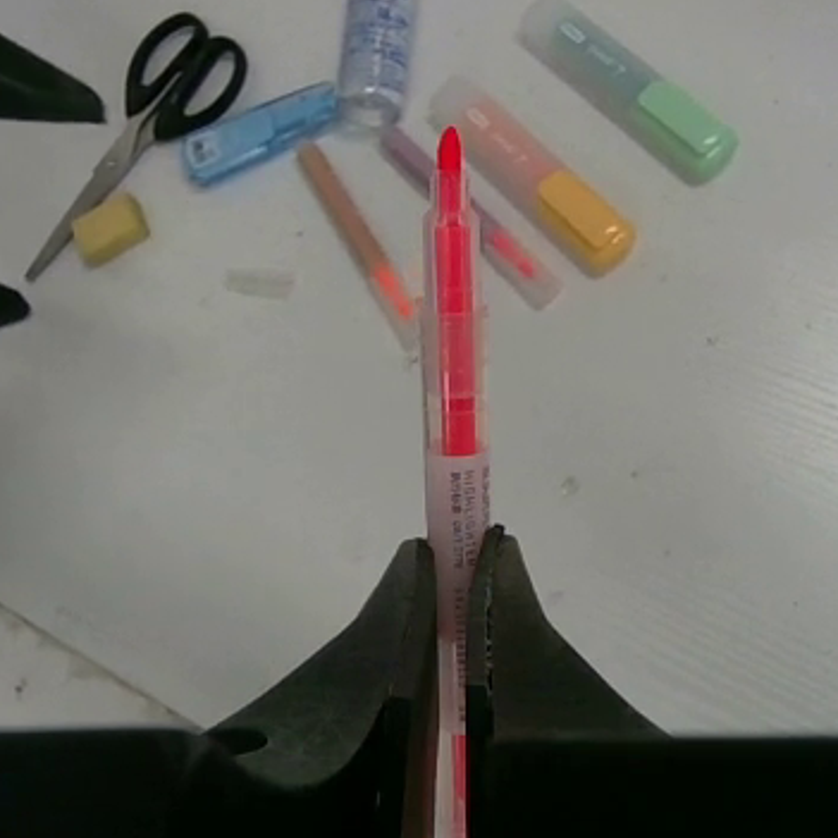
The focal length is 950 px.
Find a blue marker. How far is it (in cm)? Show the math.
Location: (216, 153)
Edges: (185, 166), (335, 102)
Size in pixels = √((335 - 185)² + (166 - 102)²) = 163 px
Real size ≈ 7.7 cm
Distance from the camera = focal length × real size / size in pixels = 950 × 7.7 / 163 = 44.9 cm
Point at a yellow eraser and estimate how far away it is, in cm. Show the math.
Location: (108, 228)
Edges: (78, 247), (142, 210)
Size in pixels = √((142 - 78)² + (247 - 210)²) = 74 px
Real size ≈ 3.6 cm
Distance from the camera = focal length × real size / size in pixels = 950 × 3.6 / 74 = 46.2 cm
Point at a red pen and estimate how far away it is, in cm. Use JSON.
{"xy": [454, 309], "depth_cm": 12.8}
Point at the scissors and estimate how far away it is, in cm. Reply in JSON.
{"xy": [156, 106], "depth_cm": 46.6}
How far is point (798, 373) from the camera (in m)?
0.377
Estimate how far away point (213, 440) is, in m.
0.426
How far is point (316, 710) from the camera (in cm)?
8.1
